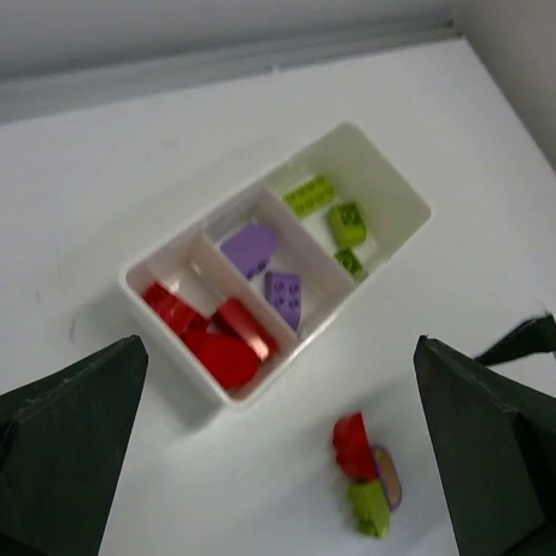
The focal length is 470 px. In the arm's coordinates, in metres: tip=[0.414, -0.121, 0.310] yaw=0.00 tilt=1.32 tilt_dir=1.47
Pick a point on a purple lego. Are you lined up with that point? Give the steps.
Purple lego: pixel (249, 247)
Where the gripper would land, going straight down: (168, 449)
Error right in the image ~ 0.051 m
Error up in the image ~ 0.183 m
Image right, in the arm's axes = (cos(yaw), sin(yaw)) = (cos(0.00), sin(0.00)) = (1.000, 0.000)
Image up, in the arm's axes = (-sin(yaw), cos(yaw)) = (0.000, 1.000)
Move = error right * image right + error up * image up = 0.051 * (1.000, 0.000) + 0.183 * (0.000, 1.000) = (0.051, 0.183) m
Target = tip + move = (0.414, -0.121) + (0.051, 0.183) = (0.465, 0.062) m
Length of the move = sqrt(0.051**2 + 0.183**2) = 0.190 m
Lined up (within 0.02 m)? 0.190 >= 0.02, so no
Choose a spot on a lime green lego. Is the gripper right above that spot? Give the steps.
Lime green lego: pixel (366, 497)
Where the gripper would land, going straight down: (168, 449)
Error right in the image ~ 0.175 m
Error up in the image ~ -0.039 m
Image right, in the arm's axes = (cos(yaw), sin(yaw)) = (cos(0.00), sin(0.00)) = (1.000, 0.000)
Image up, in the arm's axes = (-sin(yaw), cos(yaw)) = (0.000, 1.000)
Move = error right * image right + error up * image up = 0.175 * (1.000, 0.000) + (-0.039) * (0.000, 1.000) = (0.175, -0.039) m
Target = tip + move = (0.414, -0.121) + (0.175, -0.039) = (0.589, -0.160) m
Length of the move = sqrt(0.175**2 + (-0.039)**2) = 0.179 m
Lined up (within 0.02 m)? 0.179 >= 0.02, so no
